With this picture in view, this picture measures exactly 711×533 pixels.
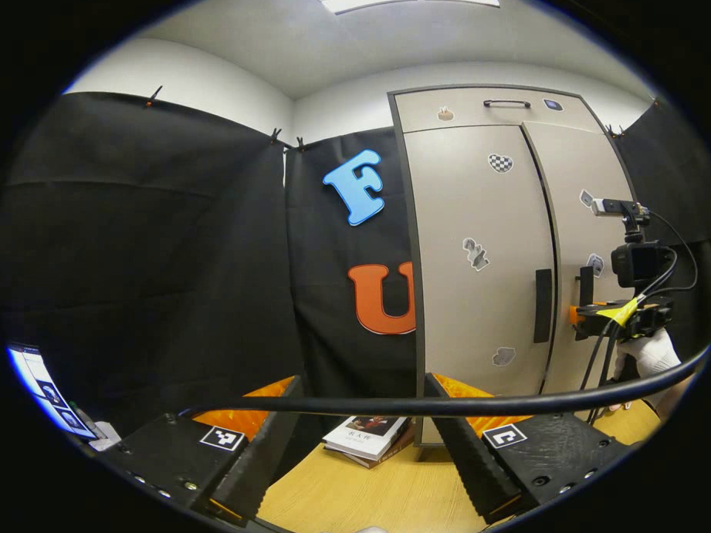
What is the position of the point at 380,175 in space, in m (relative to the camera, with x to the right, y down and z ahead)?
(0.099, -0.415, 0.925)

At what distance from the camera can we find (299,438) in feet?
2.605

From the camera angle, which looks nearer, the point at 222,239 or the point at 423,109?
the point at 423,109

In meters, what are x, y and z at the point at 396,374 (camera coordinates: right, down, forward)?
(0.160, 0.491, 0.892)

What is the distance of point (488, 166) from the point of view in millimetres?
370

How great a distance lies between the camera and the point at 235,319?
69.9cm

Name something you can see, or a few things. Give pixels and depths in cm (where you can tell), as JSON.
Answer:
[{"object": "book", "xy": [367, 436], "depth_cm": 53.2}, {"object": "cable", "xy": [447, 405]}, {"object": "wooden tabletop", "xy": [377, 500]}, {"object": "shoe cabinet", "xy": [493, 245], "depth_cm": 37.4}]

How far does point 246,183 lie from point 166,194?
1.031 feet

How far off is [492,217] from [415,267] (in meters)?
0.171

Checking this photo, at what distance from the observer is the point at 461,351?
397 mm

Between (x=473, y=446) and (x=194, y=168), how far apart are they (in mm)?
875

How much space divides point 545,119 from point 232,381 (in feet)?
3.781

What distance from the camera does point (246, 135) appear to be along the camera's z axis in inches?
30.44

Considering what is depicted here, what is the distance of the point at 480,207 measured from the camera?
1.243 ft

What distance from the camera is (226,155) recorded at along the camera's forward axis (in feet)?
2.296

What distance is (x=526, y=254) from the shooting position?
35.4 cm

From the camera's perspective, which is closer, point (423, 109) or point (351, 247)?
point (423, 109)

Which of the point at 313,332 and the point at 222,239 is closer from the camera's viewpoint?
the point at 222,239
